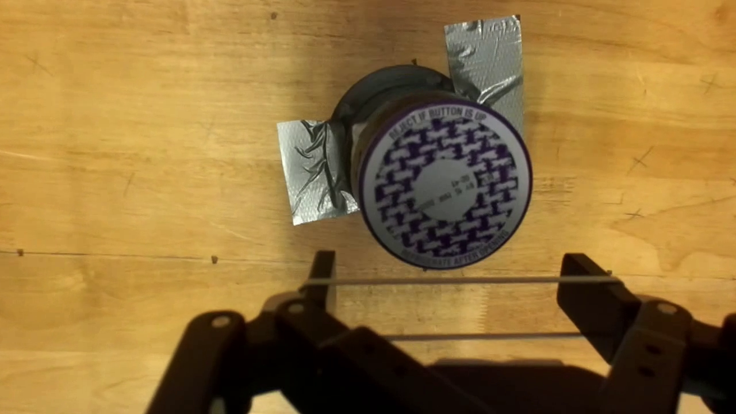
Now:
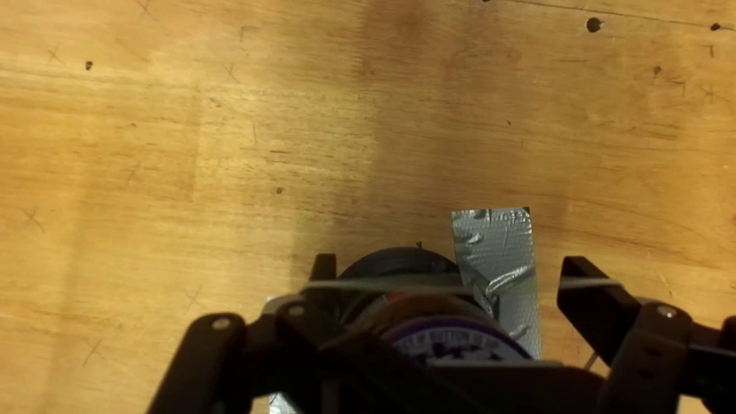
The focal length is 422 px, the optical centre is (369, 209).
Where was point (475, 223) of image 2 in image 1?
[468, 36]
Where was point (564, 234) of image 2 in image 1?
[552, 41]
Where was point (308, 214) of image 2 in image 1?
[305, 38]
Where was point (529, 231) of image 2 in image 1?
[519, 40]
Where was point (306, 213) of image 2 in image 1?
[303, 37]
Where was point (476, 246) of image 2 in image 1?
[469, 59]
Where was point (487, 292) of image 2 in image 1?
[479, 103]
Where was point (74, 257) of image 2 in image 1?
[89, 99]
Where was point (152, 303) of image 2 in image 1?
[173, 137]
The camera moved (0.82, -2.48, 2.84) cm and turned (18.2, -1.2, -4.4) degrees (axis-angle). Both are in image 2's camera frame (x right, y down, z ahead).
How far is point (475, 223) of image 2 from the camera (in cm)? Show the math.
Same point in image 1: (468, 36)
Lens distortion: small
With the camera's turn undone = (468, 36) rotated by (-18.2, 1.2, 4.4) degrees = (477, 186)
Shift in y = 186 - 223 = -37 px
Pixels from centre = 186 - 209 = -23 px
Depth = (focal length * move down - pixels from centre * move ahead) / shift = (422 * (-2.48) - (-23) * 2.84) / (-37) = (-1046.56 - (-65.32)) / (-37) = -981.24 / (-37) = 26.5 cm
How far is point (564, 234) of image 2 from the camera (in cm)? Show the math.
Same point in image 1: (552, 41)
Lens distortion: small
With the camera's turn undone = (552, 41) rotated by (-18.2, 1.2, 4.4) degrees = (557, 196)
Shift in y = 196 - 234 = -38 px
Pixels from centre = 196 - 209 = -13 px
Depth = (focal length * move down - pixels from centre * move ahead) / shift = (422 * (-2.48) - (-13) * 2.84) / (-38) = (-1046.56 - (-36.92)) / (-38) = -1009.64 / (-38) = 26.6 cm
